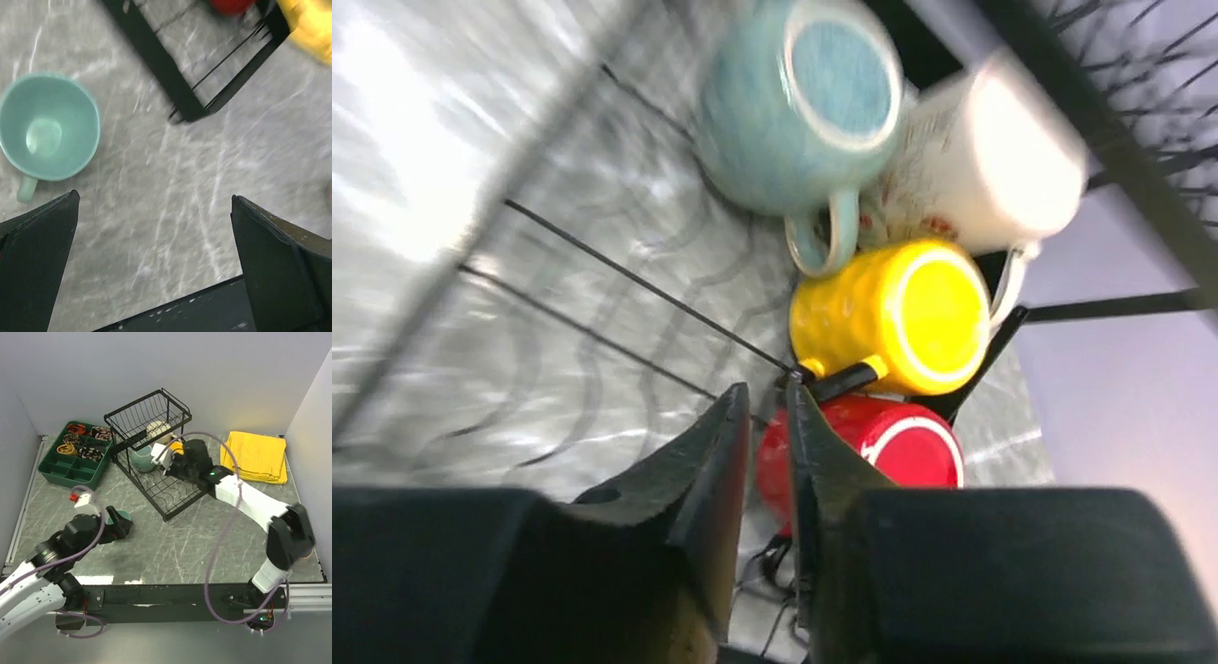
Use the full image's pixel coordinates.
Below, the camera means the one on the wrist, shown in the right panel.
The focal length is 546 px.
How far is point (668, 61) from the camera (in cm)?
33.3
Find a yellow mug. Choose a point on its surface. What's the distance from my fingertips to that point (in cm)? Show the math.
Where the fingertips would meet: at (766, 397), depth ≈ 14.9 cm
Yellow mug: at (900, 315), depth ≈ 27.3 cm
Forward = object depth − fingertip depth = 27.3 − 14.9 = 12.4 cm
Right of the fingertips ≈ 6.3 cm
Down from the fingertips ≈ -2.5 cm
Distance = √(forward² + right² + down²) = √(12.4² + 6.3² + (-2.5)²) = 14.1 cm
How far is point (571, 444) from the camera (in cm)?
29.1
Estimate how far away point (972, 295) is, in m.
0.297
